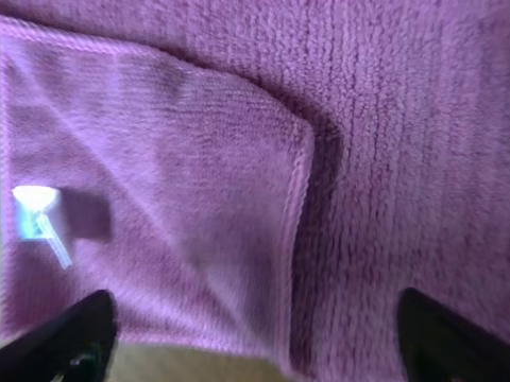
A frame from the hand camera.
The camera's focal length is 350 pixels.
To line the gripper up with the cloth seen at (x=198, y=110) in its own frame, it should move 18 mm left and 46 mm up.
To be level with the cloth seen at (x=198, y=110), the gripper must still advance 49 mm.
